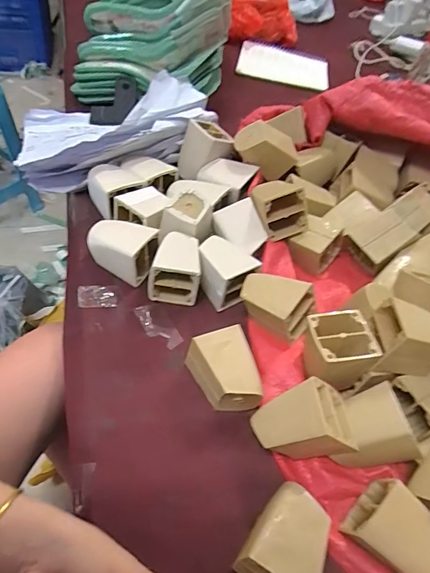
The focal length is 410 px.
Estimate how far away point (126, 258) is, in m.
0.498
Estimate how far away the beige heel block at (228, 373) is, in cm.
42.8
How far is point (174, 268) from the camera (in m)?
0.484
